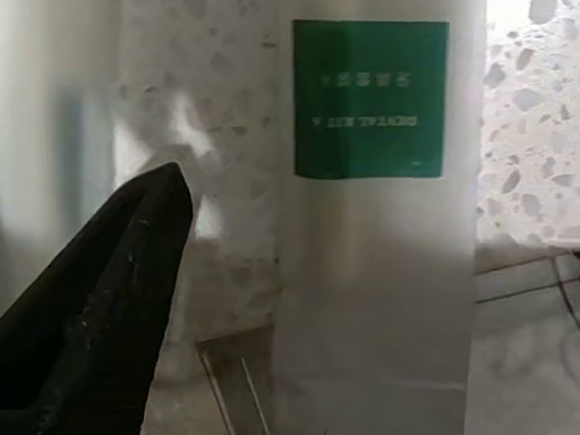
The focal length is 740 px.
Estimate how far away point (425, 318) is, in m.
0.15
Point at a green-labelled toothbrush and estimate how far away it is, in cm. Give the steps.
Pixel: (368, 99)
Edge pixels: (288, 126), (479, 129)
Apparent size = √((479 - 288)² + (129 - 126)²) = 191 px
Real size ≈ 3.5 cm
Distance from the camera = focal length × real size / apparent size = 740 × 3.5 / 191 = 13.6 cm
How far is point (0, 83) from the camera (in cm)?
13.3
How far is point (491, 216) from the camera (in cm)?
14.9
